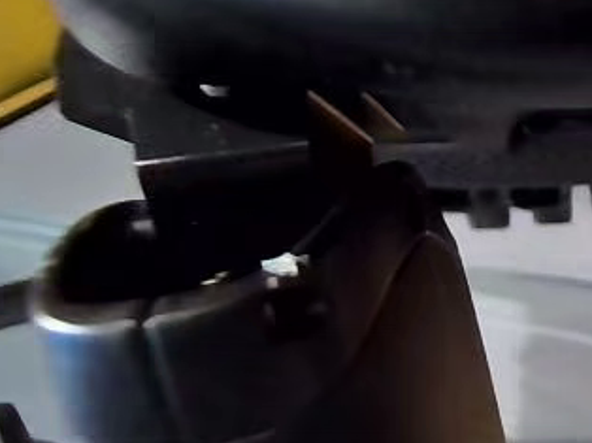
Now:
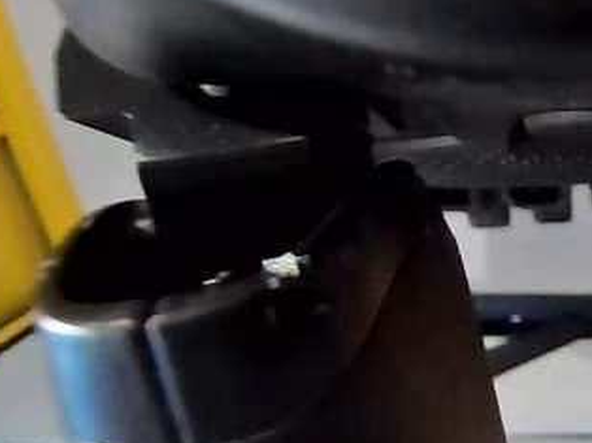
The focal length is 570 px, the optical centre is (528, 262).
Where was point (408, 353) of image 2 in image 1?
on the gripper
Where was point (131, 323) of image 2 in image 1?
on the gripper
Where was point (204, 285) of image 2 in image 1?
on the gripper
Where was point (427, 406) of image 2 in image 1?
on the gripper
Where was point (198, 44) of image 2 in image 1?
on the gripper
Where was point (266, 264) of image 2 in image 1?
on the gripper
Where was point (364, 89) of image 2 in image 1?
on the gripper
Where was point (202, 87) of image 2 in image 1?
on the gripper
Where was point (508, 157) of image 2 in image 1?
on the gripper
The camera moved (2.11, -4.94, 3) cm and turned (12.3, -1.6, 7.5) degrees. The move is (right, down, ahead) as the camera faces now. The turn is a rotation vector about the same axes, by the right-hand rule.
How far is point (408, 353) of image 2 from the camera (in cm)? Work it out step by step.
Match in image 1: it moves with the camera, so can't triangulate
Depth by eye ≈ 6.1 cm
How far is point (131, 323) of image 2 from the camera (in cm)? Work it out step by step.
Match in image 1: it moves with the camera, so can't triangulate
Depth by eye ≈ 4.5 cm
